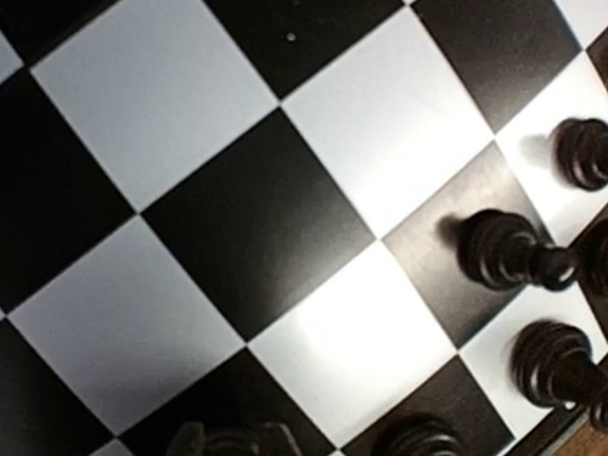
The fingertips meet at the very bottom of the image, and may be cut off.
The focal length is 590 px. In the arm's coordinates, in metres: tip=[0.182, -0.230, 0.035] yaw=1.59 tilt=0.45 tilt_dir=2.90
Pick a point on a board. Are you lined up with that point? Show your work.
Board: at (98, 79)
Where the gripper would land: (234, 450)
Gap right in the image ≈ -0.023 m
Gap up in the image ≈ 0.064 m
Image right, in the arm's axes = (cos(yaw), sin(yaw)) = (cos(1.59), sin(1.59)) = (-0.019, 1.000)
Image up, in the arm's axes = (-sin(yaw), cos(yaw)) = (-1.000, -0.019)
Move = gap right · image right + gap up · image up = -0.023 · (-0.019, 1.000) + 0.064 · (-1.000, -0.019) = (-0.064, -0.024) m
Target = tip + move = (0.182, -0.230) + (-0.064, -0.024) = (0.118, -0.254) m
Length of the move = √((-0.064)² + (-0.024)²) = 0.068 m
Lined up (within 0.02 m)? 0.068 ≥ 0.02, so no
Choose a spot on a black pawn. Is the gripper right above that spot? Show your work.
Black pawn: at (591, 154)
Where the gripper would land: (234, 450)
Gap right in the image ≈ 0.074 m
Gap up in the image ≈ 0.052 m
Image right, in the arm's axes = (cos(yaw), sin(yaw)) = (cos(1.59), sin(1.59)) = (-0.019, 1.000)
Image up, in the arm's axes = (-sin(yaw), cos(yaw)) = (-1.000, -0.019)
Move = gap right · image right + gap up · image up = 0.074 · (-0.019, 1.000) + 0.052 · (-1.000, -0.019) = (-0.053, 0.073) m
Target = tip + move = (0.182, -0.230) + (-0.053, 0.073) = (0.129, -0.157) m
Length of the move = √((-0.053)² + 0.073²) = 0.090 m
Lined up (within 0.02 m)? 0.090 ≥ 0.02, so no
